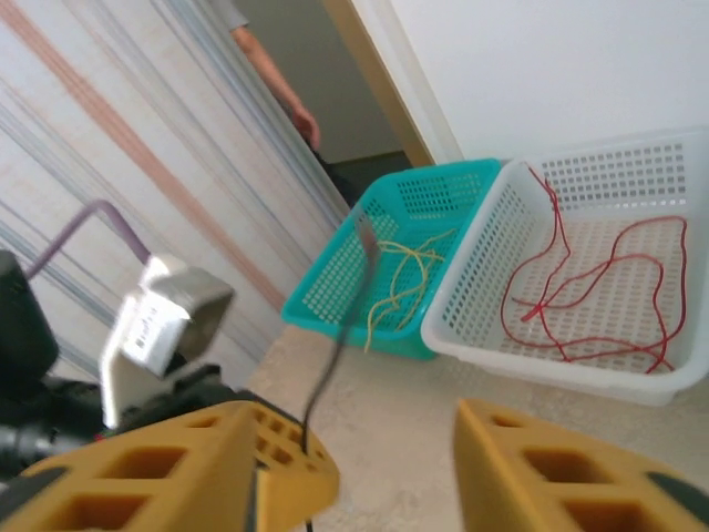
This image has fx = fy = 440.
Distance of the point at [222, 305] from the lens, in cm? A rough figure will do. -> 22
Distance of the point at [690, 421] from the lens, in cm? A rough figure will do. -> 39
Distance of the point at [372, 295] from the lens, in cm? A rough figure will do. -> 76
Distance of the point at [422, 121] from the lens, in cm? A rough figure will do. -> 80
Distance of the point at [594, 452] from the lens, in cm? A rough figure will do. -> 7
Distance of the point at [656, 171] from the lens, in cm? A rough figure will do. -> 54
